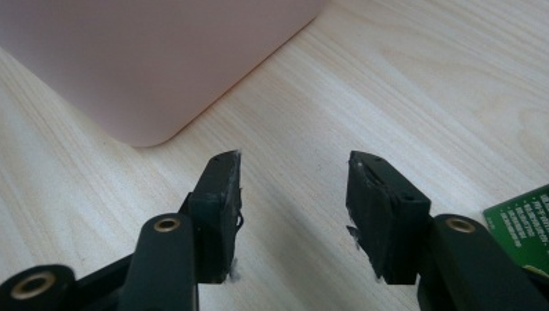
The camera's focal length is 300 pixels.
(1) At which pixel can you see a green label, and how far away, in cm?
Solution: (538,221), 10.3 cm
(2) Depth check: is the spot at (176,100) in front of the spot at (309,53) from the camera's point of view? Write 1 for yes and 0 for no.
Solution: 1
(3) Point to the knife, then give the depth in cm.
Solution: no knife in view
(4) What's the camera depth reading for the spot at (479,196) in cm? Number only.
Solution: 13.3
(5) Estimate the distance from the camera to the pink box seen at (147,58). Use cm. Number only.
Solution: 10.6
